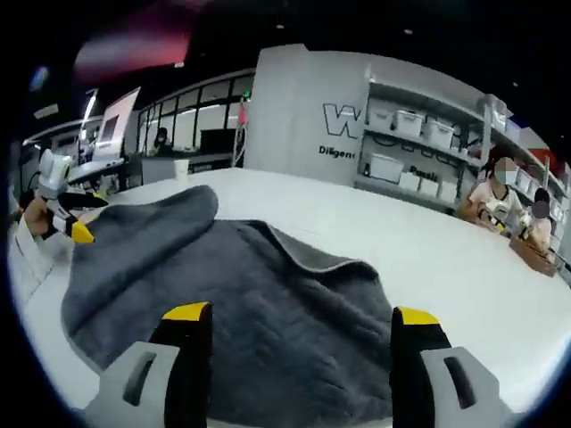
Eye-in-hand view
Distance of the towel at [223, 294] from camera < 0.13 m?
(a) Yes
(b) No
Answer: b
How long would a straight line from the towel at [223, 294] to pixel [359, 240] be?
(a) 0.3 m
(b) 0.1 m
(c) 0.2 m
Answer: a
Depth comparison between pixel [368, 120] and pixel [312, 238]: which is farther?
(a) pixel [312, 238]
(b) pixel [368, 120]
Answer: b
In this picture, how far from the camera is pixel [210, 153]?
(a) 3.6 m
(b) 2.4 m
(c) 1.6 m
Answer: b
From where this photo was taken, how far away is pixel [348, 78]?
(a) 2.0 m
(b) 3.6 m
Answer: a
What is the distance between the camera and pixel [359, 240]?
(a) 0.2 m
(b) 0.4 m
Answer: b
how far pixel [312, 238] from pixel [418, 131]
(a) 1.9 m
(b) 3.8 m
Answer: a
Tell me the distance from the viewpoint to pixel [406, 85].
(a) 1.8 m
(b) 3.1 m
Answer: a
